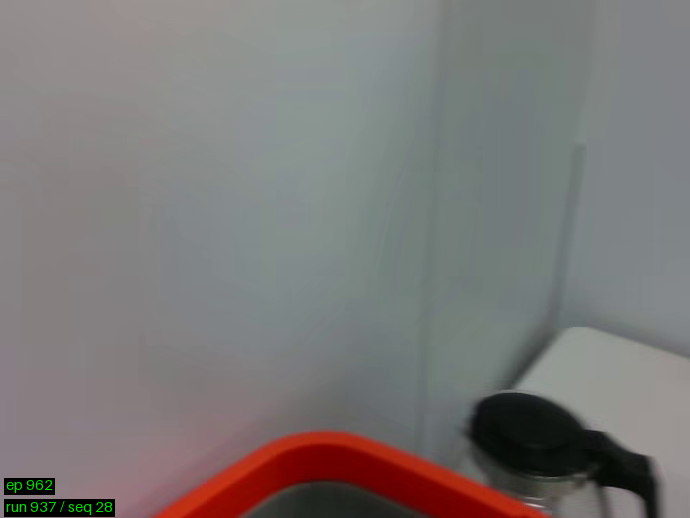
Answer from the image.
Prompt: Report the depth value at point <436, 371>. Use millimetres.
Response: 497

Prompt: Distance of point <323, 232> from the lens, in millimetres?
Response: 328

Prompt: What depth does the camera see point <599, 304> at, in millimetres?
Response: 755

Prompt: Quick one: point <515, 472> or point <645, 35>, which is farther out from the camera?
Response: point <645, 35>

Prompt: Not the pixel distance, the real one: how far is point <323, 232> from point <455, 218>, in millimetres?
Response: 159

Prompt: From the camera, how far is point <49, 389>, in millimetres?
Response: 220

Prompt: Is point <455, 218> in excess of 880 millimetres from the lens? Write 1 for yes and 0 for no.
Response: 0

